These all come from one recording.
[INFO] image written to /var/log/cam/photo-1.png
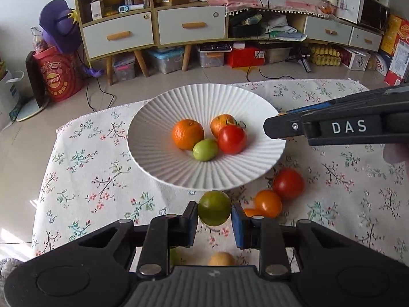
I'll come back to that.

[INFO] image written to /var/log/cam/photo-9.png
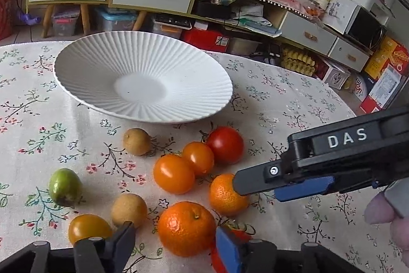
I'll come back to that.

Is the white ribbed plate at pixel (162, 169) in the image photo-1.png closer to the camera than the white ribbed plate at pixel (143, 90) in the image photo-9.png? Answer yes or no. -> Yes
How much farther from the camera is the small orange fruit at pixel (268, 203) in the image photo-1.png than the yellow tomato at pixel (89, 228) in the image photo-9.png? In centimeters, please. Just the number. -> 5.8
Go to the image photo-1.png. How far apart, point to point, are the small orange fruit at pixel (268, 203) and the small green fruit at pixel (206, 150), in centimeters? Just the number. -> 9.9
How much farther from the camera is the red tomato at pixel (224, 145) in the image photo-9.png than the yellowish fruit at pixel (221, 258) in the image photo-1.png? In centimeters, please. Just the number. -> 5.7
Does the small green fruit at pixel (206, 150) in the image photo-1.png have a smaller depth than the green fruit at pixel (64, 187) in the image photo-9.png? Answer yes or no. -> No
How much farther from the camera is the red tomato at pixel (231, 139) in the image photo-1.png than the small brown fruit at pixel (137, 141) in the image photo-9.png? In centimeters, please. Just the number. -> 3.5
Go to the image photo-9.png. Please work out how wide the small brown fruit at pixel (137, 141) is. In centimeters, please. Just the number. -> 2.6
